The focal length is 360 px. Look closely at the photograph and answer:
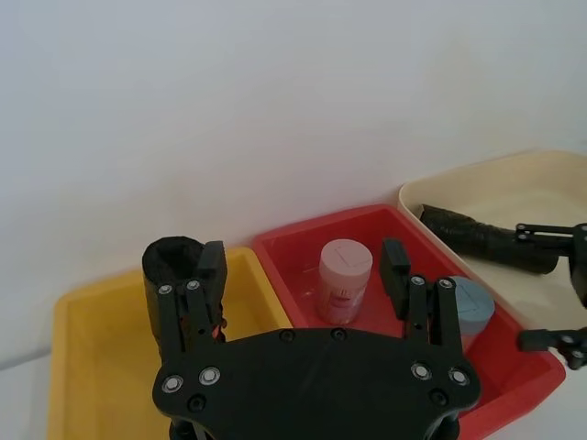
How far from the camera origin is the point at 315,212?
1.379 feet

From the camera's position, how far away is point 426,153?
0.46 metres

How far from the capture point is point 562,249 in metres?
0.29

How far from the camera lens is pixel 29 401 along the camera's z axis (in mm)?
313

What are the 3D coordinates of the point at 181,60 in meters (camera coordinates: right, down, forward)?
(-0.079, -0.114, 0.254)

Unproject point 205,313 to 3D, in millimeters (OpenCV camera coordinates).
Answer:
(-34, 36, 142)

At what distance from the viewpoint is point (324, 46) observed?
1.005ft

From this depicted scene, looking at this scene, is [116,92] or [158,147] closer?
[116,92]

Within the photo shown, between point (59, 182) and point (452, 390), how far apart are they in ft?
0.95

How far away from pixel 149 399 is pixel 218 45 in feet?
0.98

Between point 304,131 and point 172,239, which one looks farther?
point 304,131

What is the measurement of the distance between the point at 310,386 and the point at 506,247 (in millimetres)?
459

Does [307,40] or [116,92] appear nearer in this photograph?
[116,92]

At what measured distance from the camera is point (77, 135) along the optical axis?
0.26 meters

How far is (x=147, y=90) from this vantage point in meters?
0.26

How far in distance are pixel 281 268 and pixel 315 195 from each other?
93 mm

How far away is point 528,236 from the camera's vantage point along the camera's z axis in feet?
1.00

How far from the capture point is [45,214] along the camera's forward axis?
0.28 m

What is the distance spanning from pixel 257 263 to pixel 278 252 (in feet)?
0.14

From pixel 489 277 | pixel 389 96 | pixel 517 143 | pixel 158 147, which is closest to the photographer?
pixel 158 147

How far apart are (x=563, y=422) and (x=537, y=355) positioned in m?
0.10

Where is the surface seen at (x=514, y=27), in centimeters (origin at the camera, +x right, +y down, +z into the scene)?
(25.0, -21.9, 40.3)

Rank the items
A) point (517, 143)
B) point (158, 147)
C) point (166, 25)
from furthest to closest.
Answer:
point (517, 143) → point (158, 147) → point (166, 25)
